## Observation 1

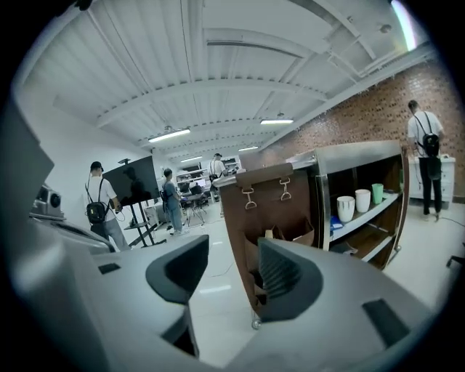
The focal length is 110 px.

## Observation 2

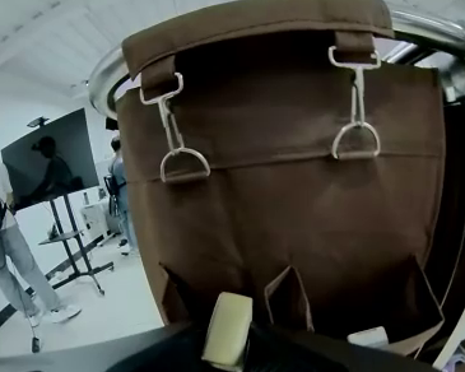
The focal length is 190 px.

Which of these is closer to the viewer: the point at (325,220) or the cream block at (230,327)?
The cream block at (230,327).
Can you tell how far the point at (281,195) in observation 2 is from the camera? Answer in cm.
12 centimeters.
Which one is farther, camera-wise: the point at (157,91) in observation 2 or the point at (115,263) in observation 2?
The point at (115,263) in observation 2.
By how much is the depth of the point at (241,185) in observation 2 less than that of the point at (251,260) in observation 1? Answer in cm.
19 centimeters.
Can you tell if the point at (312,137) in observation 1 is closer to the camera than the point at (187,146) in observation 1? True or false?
True.
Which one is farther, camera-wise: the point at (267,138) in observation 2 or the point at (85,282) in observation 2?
The point at (85,282) in observation 2.
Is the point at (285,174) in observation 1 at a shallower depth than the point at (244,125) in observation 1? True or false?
True.
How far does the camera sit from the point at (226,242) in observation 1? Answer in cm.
170 centimeters.
